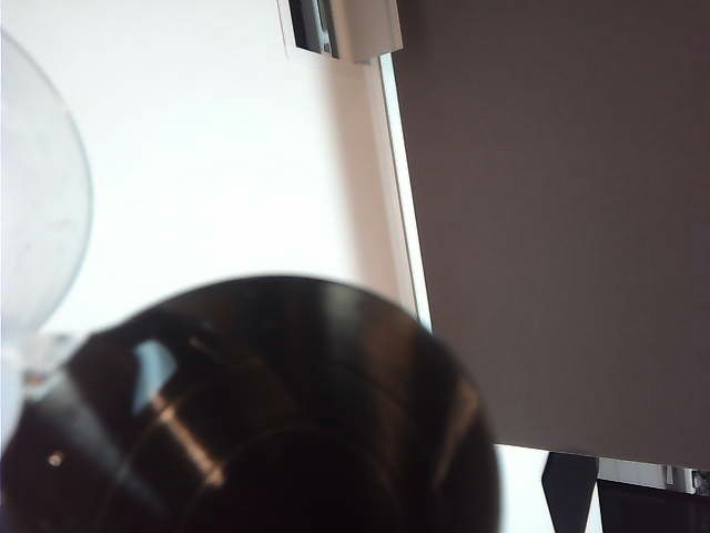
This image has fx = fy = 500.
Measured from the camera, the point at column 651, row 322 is 0.43 m away.
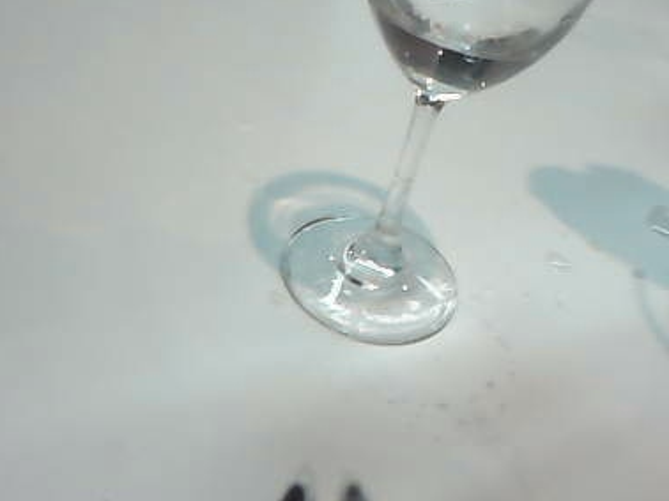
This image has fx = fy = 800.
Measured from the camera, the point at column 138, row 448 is 0.25 m away.
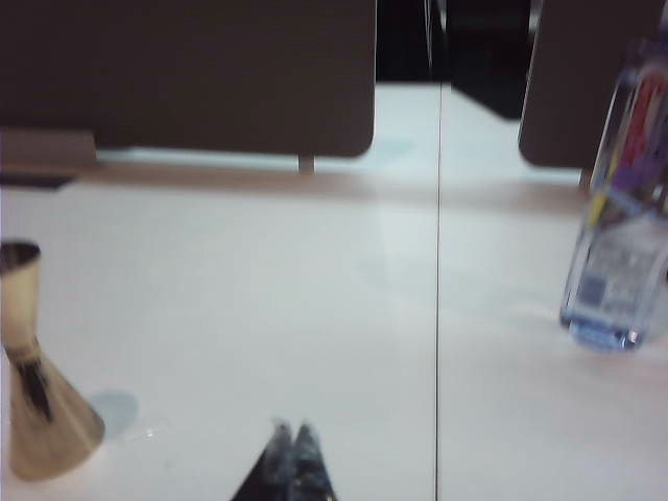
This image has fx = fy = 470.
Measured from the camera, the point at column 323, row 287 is 0.44 m away.
